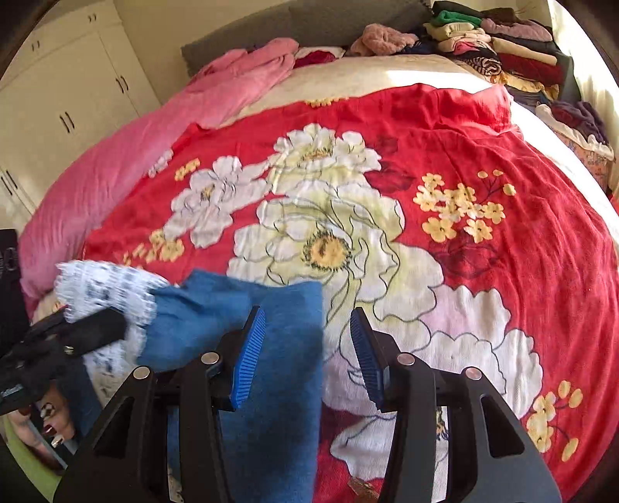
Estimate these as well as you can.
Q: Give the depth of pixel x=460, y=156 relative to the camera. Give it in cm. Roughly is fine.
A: 22 centimetres.
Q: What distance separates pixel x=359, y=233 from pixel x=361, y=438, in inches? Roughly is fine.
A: 6 inches.
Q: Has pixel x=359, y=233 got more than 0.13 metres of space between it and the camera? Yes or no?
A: Yes.
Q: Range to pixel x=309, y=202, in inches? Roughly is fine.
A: 9 inches.
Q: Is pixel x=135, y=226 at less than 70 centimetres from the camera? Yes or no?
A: Yes.
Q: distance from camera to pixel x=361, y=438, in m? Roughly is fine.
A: 0.10 metres.
